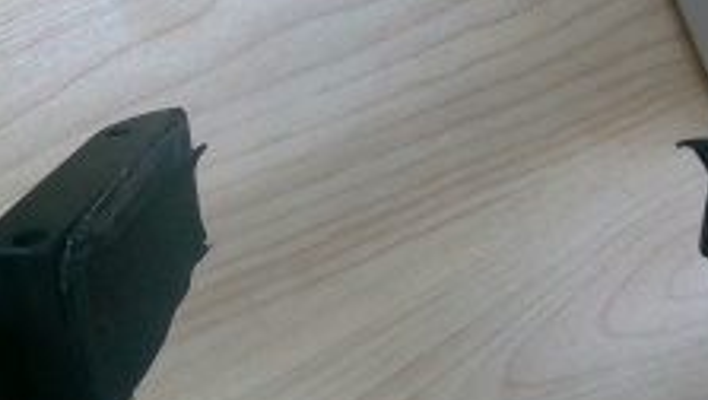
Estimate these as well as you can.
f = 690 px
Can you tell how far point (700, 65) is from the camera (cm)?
Estimated at 19.7 cm.
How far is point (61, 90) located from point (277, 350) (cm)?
I'd say 9.5 cm.
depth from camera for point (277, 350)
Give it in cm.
Maybe 19.7 cm.
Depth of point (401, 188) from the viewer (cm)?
The camera is 19.7 cm from point (401, 188).
